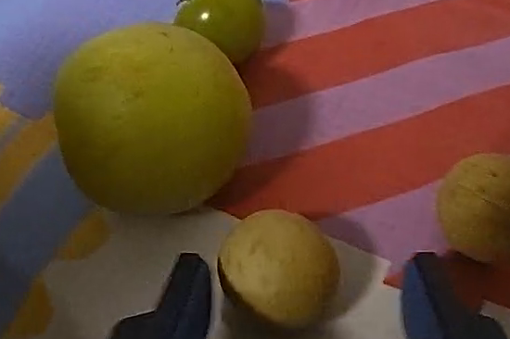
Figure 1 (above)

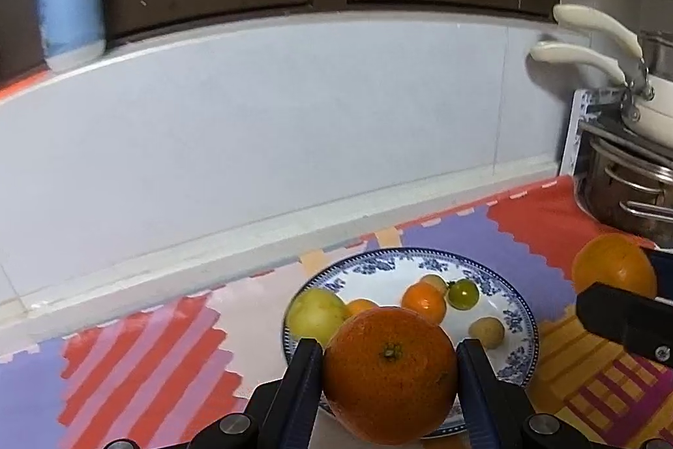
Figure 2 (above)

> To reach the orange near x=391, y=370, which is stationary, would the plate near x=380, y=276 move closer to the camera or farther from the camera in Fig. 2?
Closer.
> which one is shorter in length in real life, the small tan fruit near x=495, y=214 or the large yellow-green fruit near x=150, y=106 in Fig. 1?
The small tan fruit.
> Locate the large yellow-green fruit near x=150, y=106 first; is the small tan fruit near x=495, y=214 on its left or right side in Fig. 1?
Right.
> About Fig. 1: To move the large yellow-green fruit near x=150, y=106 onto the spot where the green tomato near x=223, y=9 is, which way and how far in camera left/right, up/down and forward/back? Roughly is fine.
Right 1 cm; up 3 cm; forward 5 cm.
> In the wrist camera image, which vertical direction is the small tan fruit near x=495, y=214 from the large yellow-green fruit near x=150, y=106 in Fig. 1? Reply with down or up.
Down.
